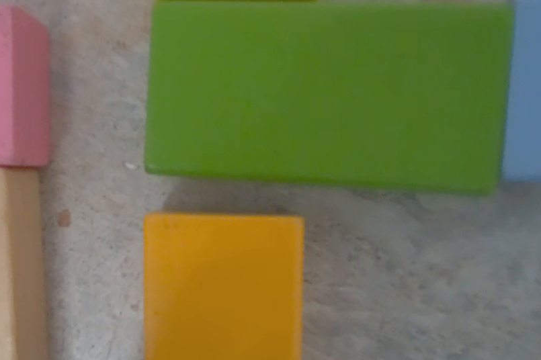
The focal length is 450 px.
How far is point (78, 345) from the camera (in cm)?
10.5
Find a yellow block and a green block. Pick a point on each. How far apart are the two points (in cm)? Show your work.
Yellow block: at (221, 265), depth ~ 8.3 cm
Green block: at (293, 91), depth ~ 8.0 cm
Gap across the image ~ 3.2 cm
Depth gap = 8.3 - 8.0 = 0.3 cm
Total distance = sqrt(gap across the image**2 + depth gap**2) = sqrt(3.2**2 + 0.3**2) = 3.2 cm
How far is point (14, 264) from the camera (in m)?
0.092
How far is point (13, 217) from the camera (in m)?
0.092
